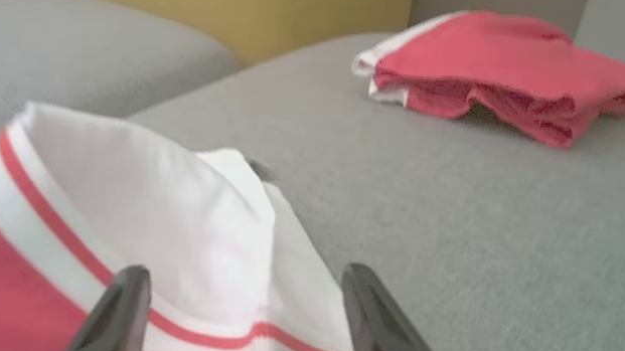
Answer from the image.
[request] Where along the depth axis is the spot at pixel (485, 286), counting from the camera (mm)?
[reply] roughly 211 millimeters
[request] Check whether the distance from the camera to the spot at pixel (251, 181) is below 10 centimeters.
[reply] no
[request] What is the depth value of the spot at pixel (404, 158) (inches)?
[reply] roughly 11.8 inches
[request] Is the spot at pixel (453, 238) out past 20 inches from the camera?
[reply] no
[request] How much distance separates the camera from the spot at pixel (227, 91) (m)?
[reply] roughly 0.410 meters
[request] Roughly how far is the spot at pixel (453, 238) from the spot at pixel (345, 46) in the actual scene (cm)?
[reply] roughly 34.6 centimeters
